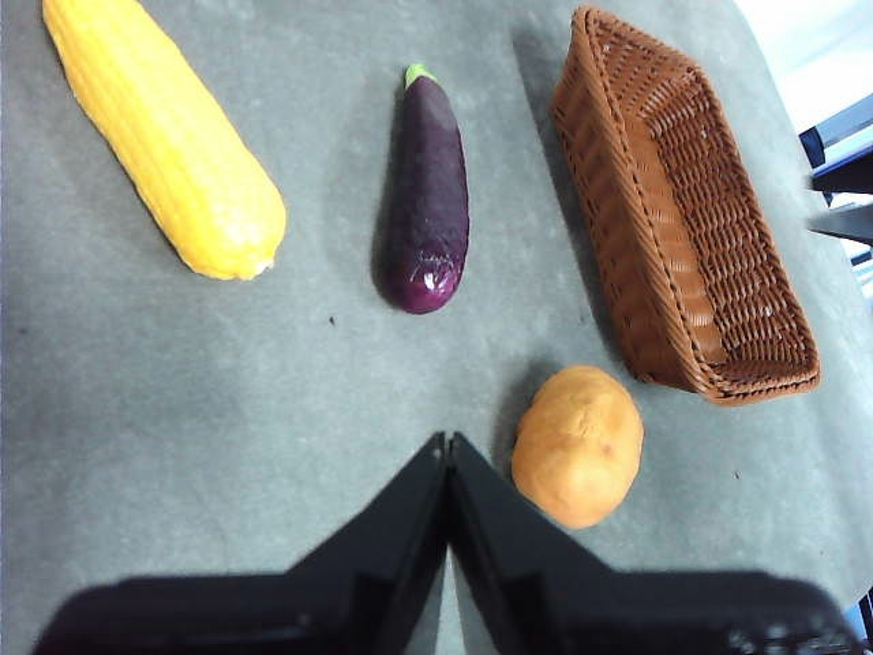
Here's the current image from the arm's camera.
[request] Report the point-to-point distance between the eggplant at (428, 221) and the yellow vegetable at (210, 197).
[reply] 10.8 cm
[request] More than 7.4 cm wide: is that true of the eggplant at (428, 221)? Reply YES or NO.
[reply] NO
